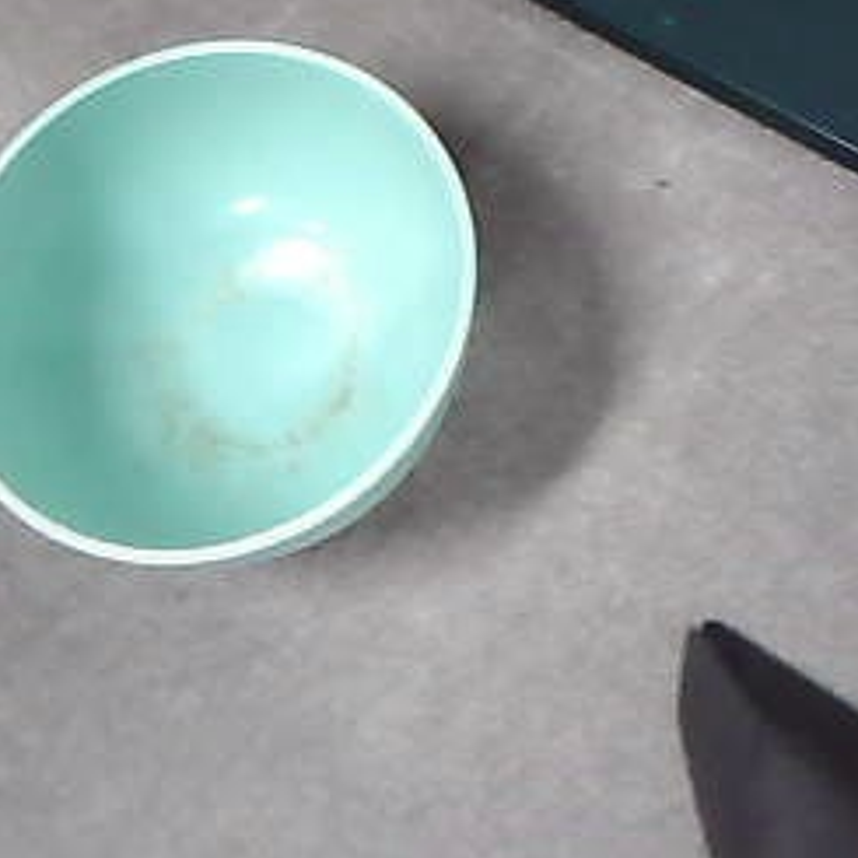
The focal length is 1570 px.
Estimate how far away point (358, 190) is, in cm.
37.0
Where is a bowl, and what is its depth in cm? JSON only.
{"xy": [204, 285], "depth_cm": 38.8}
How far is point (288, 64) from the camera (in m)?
0.350
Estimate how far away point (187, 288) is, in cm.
38.8
